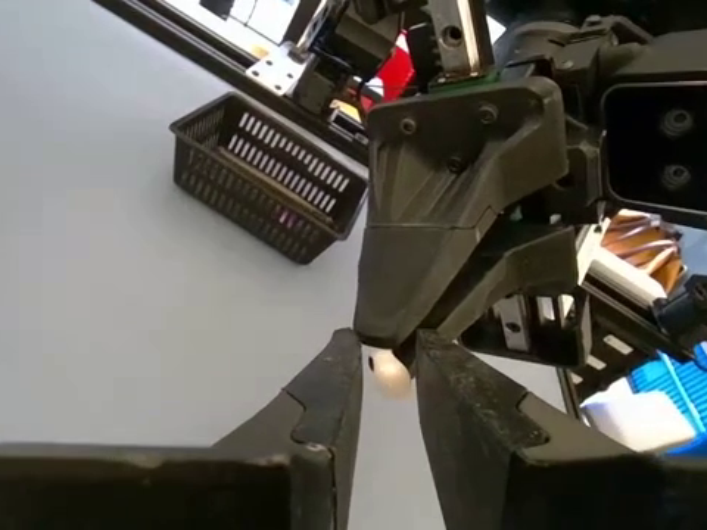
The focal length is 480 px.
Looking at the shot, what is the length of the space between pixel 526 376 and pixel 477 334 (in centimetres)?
27.0

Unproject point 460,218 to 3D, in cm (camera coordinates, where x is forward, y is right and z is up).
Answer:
(12.9, 2.8, 1.2)

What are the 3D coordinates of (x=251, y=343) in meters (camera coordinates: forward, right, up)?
(0.312, -0.068, -0.052)

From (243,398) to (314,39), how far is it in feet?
1.320

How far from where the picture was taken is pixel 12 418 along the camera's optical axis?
0.209 metres

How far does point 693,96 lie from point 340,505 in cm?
14.9

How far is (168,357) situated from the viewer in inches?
10.76

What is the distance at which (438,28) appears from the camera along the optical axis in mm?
143

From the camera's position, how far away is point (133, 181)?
355 mm

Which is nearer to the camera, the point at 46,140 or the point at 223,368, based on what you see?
the point at 223,368

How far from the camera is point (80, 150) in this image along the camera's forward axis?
0.347 m

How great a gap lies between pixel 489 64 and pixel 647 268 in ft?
4.187

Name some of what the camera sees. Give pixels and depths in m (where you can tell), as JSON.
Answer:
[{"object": "black bin", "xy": [274, 175]}, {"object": "white trinket", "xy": [388, 373], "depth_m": 0.112}]

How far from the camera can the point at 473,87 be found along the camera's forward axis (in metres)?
0.139

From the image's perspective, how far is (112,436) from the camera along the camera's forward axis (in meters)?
0.228

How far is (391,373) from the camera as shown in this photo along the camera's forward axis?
112 mm
